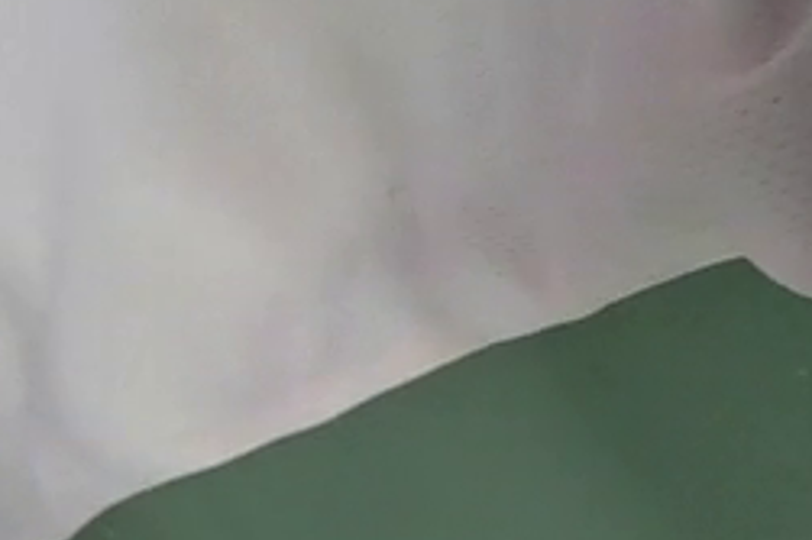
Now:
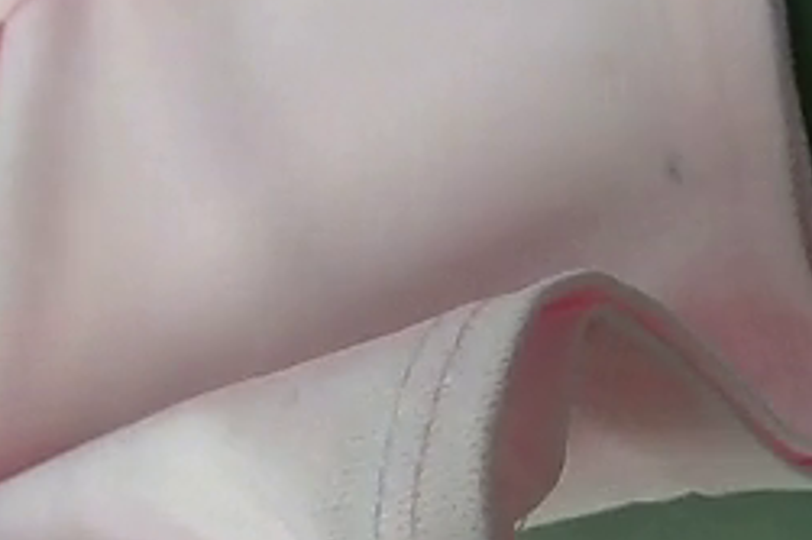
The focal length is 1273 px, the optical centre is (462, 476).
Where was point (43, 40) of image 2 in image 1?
out of view
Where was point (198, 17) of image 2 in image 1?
out of view
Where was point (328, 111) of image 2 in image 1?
out of view
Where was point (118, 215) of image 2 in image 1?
out of view
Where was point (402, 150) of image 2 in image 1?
out of view
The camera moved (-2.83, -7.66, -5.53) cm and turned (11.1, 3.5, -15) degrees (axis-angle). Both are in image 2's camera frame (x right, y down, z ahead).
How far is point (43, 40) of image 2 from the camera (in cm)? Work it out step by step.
Match in image 1: out of view, so can't triangulate
Estimated depth ≈ 22.5 cm
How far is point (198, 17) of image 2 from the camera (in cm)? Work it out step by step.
Match in image 1: out of view, so can't triangulate
Estimated depth ≈ 20.6 cm
